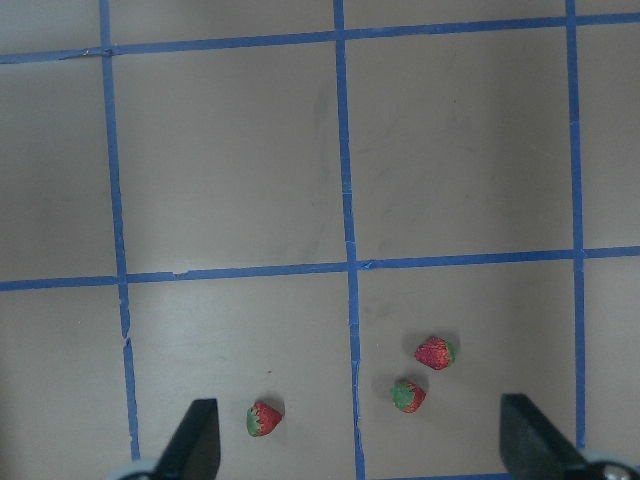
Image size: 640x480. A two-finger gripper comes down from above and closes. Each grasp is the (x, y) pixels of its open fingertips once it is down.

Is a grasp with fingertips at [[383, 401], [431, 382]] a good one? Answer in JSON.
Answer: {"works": true}

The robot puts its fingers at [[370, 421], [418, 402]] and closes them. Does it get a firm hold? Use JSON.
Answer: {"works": false, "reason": "finger_hits_object"}

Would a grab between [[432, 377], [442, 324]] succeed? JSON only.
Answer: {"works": true}

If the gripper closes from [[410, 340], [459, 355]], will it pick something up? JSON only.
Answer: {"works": true}

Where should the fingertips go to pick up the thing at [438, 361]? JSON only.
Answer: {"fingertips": [[410, 367], [456, 334]]}

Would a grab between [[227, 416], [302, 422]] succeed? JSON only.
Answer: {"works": true}

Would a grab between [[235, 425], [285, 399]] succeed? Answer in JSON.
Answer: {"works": true}

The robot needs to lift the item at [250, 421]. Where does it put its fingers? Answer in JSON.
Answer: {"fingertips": [[239, 407], [289, 422]]}

